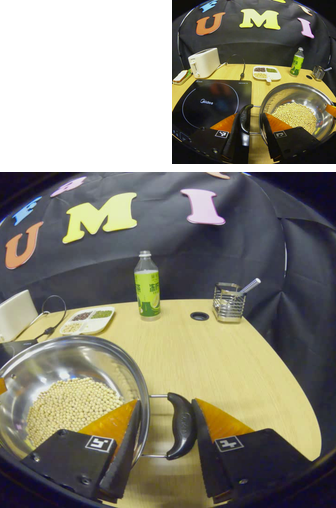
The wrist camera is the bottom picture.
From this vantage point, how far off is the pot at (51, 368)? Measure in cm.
Around 20.4 centimeters.

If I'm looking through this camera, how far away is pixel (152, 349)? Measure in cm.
Around 31.1 centimeters.

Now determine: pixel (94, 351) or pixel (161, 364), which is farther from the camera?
Pixel (161, 364).

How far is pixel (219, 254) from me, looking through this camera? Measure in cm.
Around 54.2 centimeters.

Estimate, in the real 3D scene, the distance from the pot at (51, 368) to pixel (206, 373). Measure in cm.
Around 28.2 centimeters.

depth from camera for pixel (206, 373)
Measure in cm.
Around 25.2 centimeters.

